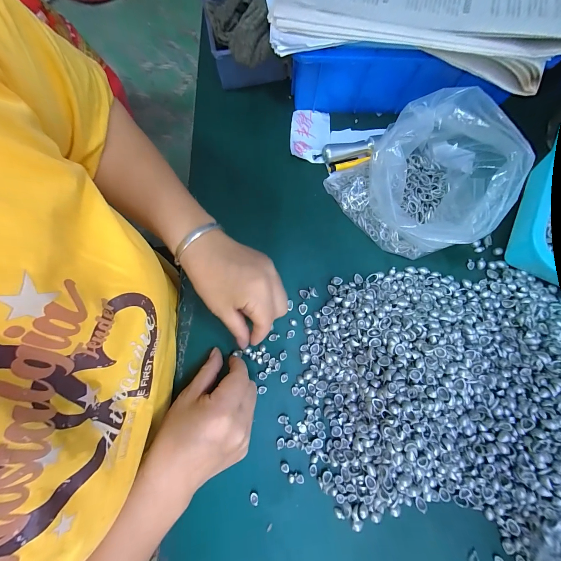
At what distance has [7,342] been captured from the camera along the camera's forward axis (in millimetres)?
128

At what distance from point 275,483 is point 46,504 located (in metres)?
0.20

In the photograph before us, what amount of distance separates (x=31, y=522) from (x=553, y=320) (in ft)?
1.50

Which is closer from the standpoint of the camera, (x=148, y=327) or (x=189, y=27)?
(x=148, y=327)

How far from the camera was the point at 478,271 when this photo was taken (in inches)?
12.55

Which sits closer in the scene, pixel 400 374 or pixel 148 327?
pixel 148 327

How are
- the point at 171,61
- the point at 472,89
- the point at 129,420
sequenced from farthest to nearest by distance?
1. the point at 171,61
2. the point at 472,89
3. the point at 129,420

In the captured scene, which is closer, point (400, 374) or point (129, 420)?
point (129, 420)

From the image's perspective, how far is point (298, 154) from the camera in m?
0.34

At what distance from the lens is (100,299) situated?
0.16 m

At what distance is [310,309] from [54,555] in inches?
10.10

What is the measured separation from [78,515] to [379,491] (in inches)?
10.00

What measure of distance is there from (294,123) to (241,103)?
0.08 meters

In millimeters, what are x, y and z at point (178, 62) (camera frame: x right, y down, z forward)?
(-503, -1081, 1312)

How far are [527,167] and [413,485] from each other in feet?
1.05

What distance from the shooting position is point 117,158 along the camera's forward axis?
0.798 feet

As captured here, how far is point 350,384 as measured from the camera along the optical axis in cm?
28.6

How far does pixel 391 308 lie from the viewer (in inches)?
11.25

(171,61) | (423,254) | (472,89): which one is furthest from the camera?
(171,61)

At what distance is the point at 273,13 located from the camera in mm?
262

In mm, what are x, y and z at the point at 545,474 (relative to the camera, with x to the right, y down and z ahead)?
(248, 181, 247)

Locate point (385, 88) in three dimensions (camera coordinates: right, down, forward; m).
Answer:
(0.128, -0.235, 0.324)

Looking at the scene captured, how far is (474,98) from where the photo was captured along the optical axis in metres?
0.25
